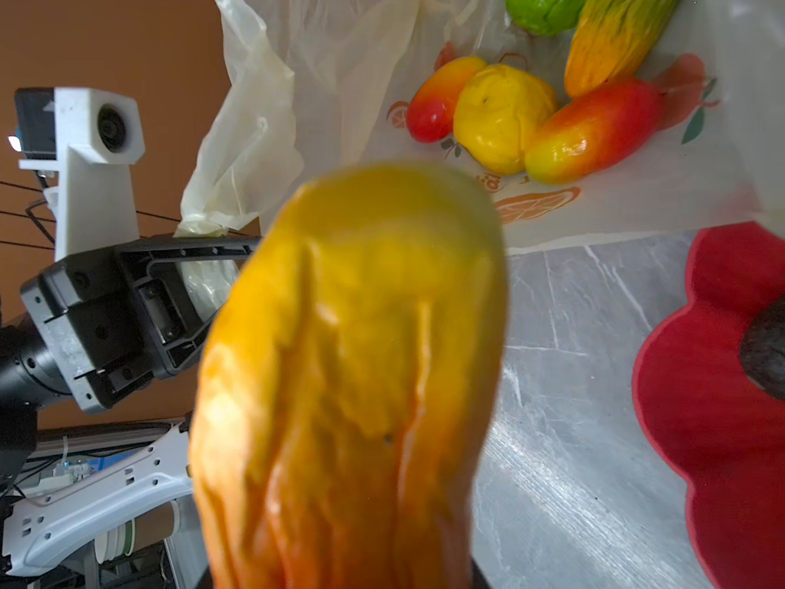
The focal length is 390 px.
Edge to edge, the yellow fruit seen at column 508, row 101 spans 0.061 meters.
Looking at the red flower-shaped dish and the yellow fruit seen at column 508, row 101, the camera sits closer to the red flower-shaped dish.
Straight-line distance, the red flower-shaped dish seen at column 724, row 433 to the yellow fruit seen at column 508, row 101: 0.228 meters.
